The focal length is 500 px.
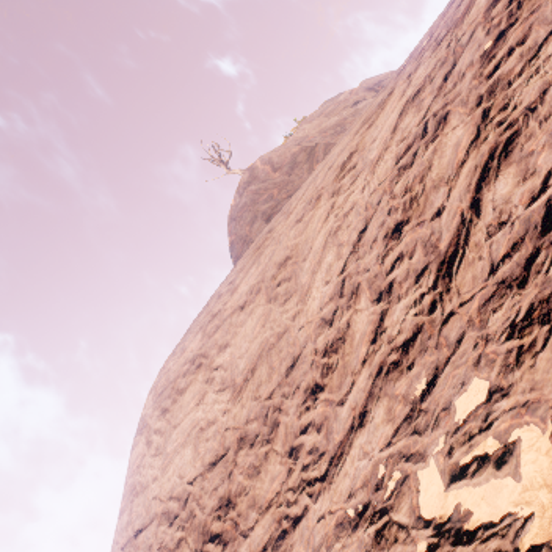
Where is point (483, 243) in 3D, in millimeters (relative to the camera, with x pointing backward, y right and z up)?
(-5053, 2212, 346)

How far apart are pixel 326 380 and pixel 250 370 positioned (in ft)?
12.4

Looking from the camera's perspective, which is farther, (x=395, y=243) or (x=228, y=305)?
(x=228, y=305)

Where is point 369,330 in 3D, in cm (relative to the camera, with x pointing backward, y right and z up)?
(-728, 140, -78)

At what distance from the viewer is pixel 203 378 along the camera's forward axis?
14016 millimetres

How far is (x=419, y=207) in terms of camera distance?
6.99 m

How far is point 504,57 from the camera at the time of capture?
6113mm

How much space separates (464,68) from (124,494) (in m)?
13.8

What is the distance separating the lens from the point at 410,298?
6.35 metres

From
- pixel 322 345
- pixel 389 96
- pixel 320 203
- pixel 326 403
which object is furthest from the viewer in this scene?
pixel 320 203

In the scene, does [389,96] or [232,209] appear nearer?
[389,96]

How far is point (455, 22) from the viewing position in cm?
863

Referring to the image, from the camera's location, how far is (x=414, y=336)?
5867 millimetres

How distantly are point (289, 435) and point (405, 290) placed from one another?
11.7 ft

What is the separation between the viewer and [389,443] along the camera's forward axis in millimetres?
5345

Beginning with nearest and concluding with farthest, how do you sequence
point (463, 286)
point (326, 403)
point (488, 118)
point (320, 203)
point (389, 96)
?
point (463, 286) → point (488, 118) → point (326, 403) → point (389, 96) → point (320, 203)

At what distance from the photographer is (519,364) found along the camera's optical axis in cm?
365

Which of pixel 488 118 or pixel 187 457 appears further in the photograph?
pixel 187 457

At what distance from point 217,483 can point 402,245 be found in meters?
6.41

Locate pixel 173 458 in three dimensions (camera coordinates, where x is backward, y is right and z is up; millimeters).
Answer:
(-12990, -2416, -4457)

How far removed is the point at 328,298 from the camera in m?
9.28

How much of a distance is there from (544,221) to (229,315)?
1132 cm

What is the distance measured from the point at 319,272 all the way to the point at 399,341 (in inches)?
163
